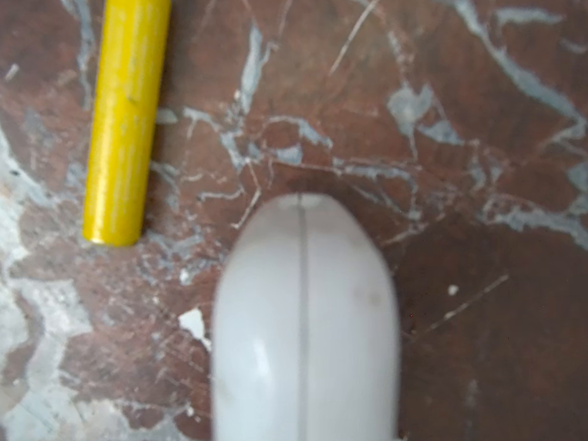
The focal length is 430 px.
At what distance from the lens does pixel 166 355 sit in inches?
3.55

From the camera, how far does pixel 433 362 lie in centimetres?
9.3

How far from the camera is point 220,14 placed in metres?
0.083

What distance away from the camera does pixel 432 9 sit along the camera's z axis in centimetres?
8.4

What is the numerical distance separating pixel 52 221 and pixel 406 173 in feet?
0.236

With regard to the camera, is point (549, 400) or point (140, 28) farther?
point (549, 400)

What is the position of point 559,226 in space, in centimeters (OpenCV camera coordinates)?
(5.5, 0.1, 9.0)

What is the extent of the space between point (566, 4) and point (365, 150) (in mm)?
45

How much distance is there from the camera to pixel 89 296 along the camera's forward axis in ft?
0.290

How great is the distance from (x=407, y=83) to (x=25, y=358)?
0.313 ft

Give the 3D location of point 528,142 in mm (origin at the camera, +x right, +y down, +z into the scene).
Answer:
(47, -14, 88)

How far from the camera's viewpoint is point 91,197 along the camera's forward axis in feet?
0.254

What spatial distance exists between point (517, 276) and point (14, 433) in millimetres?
114

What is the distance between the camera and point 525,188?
0.089 meters

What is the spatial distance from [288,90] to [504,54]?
4.2 centimetres

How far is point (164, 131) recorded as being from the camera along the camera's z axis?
0.085 meters

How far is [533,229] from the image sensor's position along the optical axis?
0.090 metres

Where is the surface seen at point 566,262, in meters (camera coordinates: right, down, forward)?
(0.058, 0.009, 0.091)

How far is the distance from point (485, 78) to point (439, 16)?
1.4cm
